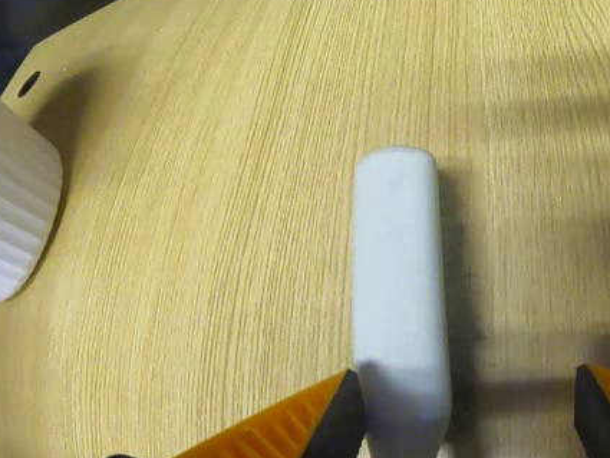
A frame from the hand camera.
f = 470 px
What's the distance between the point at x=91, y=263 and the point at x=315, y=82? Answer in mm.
231 millimetres
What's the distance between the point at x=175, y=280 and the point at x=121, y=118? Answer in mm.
205 millimetres
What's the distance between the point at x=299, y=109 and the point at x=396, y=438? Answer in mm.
225 millimetres
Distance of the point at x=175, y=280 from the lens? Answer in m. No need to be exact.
0.29 metres
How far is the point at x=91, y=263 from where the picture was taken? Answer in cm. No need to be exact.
34 centimetres
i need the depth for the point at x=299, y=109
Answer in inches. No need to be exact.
11 inches
